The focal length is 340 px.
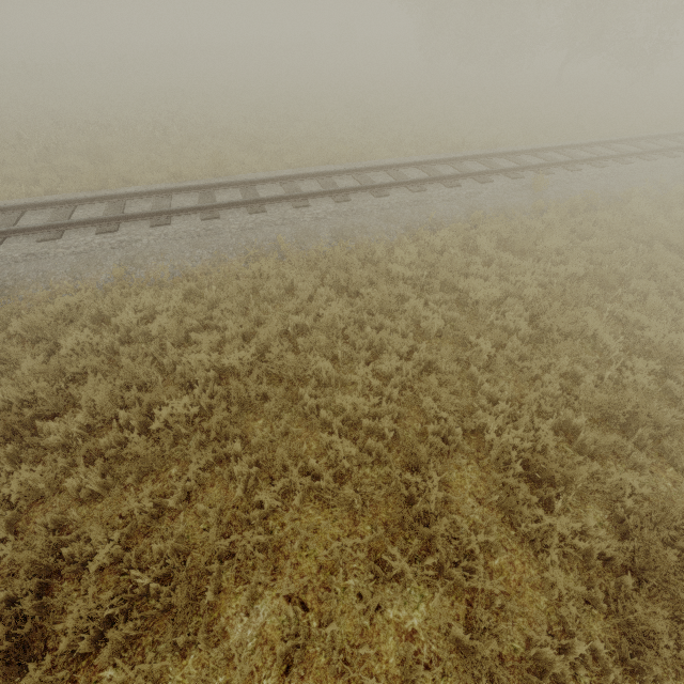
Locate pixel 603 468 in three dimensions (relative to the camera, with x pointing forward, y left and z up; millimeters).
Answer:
(4848, -3704, -1795)

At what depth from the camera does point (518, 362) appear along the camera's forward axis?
5.80m

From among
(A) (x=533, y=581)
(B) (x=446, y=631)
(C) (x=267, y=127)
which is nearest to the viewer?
(B) (x=446, y=631)

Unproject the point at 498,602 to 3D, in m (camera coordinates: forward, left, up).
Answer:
(3.59, -1.65, -2.73)

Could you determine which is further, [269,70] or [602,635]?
[269,70]

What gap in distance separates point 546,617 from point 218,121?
22.1m

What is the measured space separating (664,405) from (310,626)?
5.92m

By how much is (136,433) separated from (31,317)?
3.37m

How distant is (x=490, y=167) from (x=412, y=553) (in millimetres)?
12577

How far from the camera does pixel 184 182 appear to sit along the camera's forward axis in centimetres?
1145

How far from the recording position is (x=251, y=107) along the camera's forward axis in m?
19.8

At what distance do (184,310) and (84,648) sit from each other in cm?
488

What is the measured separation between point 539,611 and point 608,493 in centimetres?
190

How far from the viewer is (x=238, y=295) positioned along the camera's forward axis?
7.10 meters

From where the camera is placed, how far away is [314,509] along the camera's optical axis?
4.43 metres

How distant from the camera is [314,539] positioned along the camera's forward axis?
161 inches

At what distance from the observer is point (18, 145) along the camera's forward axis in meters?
14.1

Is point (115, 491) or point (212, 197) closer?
point (115, 491)

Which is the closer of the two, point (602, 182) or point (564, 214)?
point (564, 214)

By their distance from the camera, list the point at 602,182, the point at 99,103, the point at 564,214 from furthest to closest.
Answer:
the point at 99,103
the point at 602,182
the point at 564,214

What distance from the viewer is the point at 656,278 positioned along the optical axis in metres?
7.86
